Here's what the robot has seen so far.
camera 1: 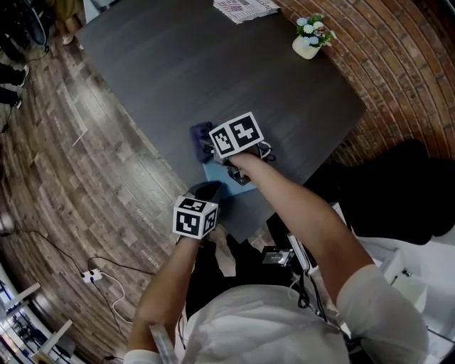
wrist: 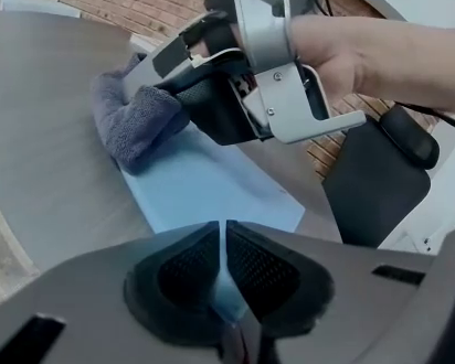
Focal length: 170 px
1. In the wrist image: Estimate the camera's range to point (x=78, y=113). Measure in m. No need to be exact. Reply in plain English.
Maybe 0.13 metres.
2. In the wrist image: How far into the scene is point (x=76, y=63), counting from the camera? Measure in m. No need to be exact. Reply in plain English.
The camera is 0.17 metres from point (x=76, y=63).
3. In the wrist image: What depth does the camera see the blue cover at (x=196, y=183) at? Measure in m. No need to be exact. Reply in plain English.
It's about 0.15 metres away.
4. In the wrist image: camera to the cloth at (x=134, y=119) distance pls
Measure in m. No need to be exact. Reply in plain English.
0.11 metres.
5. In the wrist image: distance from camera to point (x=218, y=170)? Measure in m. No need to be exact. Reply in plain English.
About 0.18 metres.
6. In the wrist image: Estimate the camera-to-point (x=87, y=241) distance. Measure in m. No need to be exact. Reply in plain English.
Approximately 0.08 metres.
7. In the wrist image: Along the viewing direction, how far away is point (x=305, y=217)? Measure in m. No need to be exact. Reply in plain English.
The camera is 0.22 metres from point (x=305, y=217).
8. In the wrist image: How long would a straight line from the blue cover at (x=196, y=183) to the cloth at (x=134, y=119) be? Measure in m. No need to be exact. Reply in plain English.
roughly 0.08 metres
